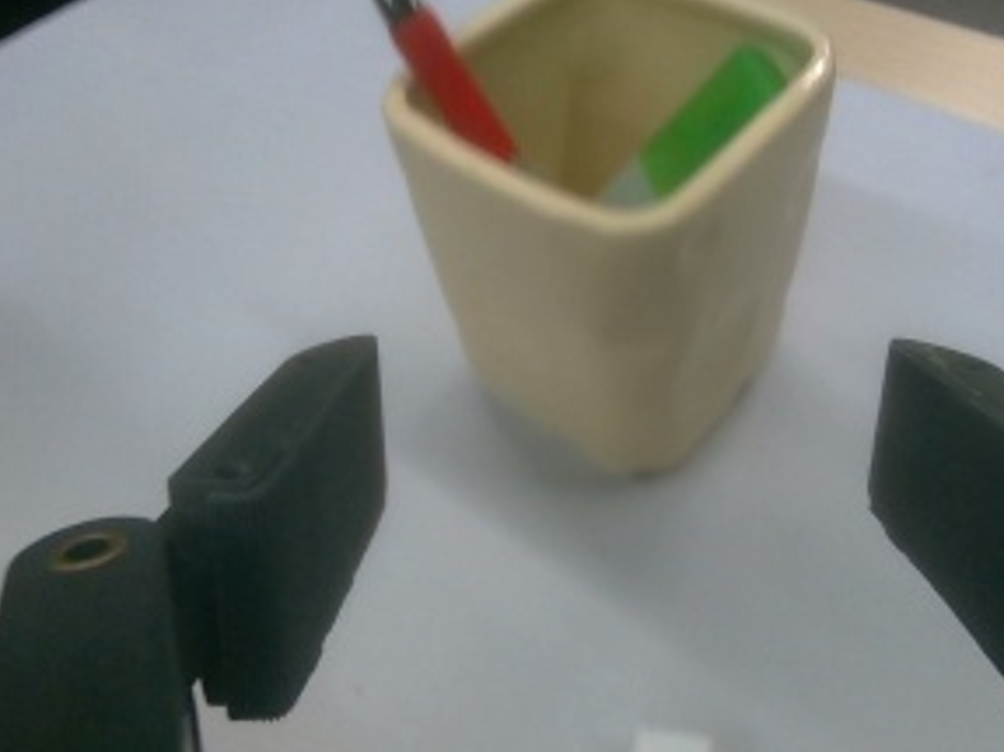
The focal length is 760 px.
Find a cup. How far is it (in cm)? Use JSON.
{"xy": [634, 281], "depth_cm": 15.1}
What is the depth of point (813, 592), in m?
0.207
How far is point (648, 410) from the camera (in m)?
0.194
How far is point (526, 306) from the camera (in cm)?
18.0
